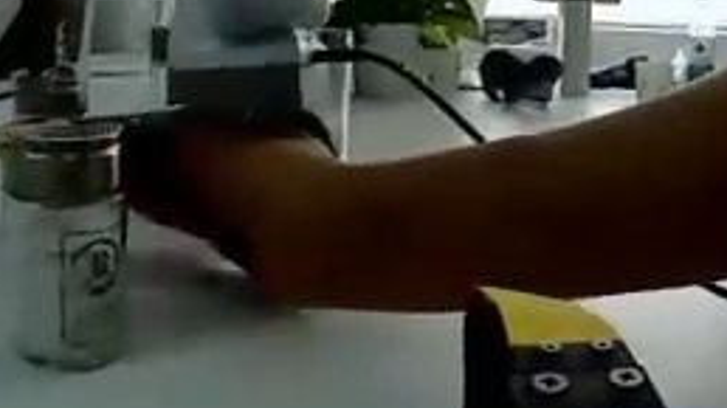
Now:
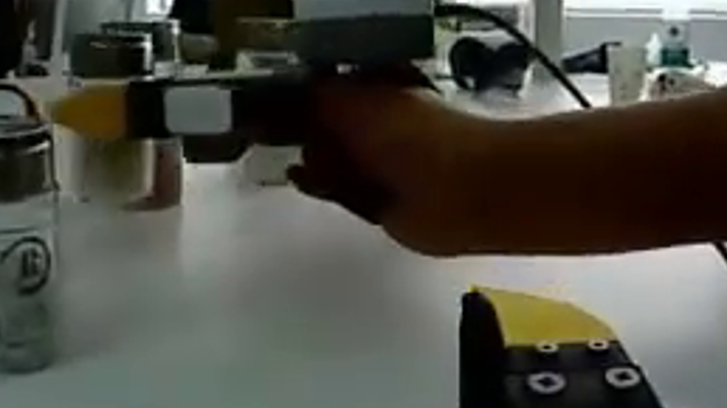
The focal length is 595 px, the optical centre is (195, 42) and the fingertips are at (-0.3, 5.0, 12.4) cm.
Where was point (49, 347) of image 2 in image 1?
[112, 347]
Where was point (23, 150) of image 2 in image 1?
[96, 153]
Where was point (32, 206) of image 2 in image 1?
[103, 208]
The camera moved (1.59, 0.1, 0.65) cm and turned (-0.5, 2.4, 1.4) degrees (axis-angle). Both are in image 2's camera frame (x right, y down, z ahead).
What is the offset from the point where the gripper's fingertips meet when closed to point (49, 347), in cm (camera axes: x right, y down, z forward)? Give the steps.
In image 1: (112, 347)
Lens distortion: too large to triangulate
Estimated depth ≈ 18.7 cm
Right of the camera ≈ -5.2 cm
Down from the camera ≈ 10.9 cm
Offset = (right, down, depth) - fingertips = (-5.2, 10.9, 18.7) - (-0.3, 5.0, 12.4) = (-4.9, 5.9, 6.3) cm
Between the fingers? no
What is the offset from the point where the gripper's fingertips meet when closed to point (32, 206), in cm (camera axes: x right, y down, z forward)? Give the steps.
In image 1: (103, 208)
Lens distortion: too large to triangulate
Estimated depth ≈ 18.6 cm
Right of the camera ≈ -5.4 cm
Down from the camera ≈ 5.4 cm
Offset = (right, down, depth) - fingertips = (-5.4, 5.4, 18.6) - (-0.3, 5.0, 12.4) = (-5.1, 0.4, 6.2) cm
Between the fingers? no
